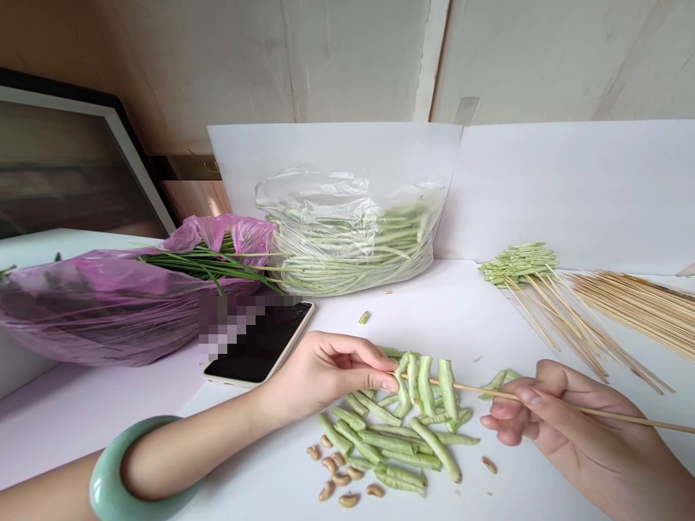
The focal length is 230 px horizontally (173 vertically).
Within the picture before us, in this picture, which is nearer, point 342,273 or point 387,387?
point 387,387

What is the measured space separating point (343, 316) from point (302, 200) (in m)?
0.268

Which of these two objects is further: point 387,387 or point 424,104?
point 424,104

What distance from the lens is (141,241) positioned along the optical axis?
36.2 cm

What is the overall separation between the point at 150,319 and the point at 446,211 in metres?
0.535

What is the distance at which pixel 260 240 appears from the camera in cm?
35.9

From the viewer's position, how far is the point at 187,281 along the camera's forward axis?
0.238m

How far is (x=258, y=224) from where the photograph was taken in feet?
1.142

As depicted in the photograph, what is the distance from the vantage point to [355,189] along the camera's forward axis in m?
0.332

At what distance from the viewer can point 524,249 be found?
1.275 feet

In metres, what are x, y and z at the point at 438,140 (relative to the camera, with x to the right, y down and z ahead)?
(0.170, -0.300, 0.413)

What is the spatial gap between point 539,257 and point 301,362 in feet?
1.382

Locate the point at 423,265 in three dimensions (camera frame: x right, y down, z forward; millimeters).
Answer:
(151, 13, 447)

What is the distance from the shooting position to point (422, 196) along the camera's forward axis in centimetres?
36.8

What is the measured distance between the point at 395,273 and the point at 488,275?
19.4 centimetres

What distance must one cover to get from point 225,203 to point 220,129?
8.43 inches

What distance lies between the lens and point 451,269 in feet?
1.666

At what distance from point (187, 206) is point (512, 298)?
808 mm

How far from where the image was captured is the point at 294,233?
362 mm

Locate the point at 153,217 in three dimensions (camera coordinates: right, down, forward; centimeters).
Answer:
(-49.8, -14.9, 58.1)
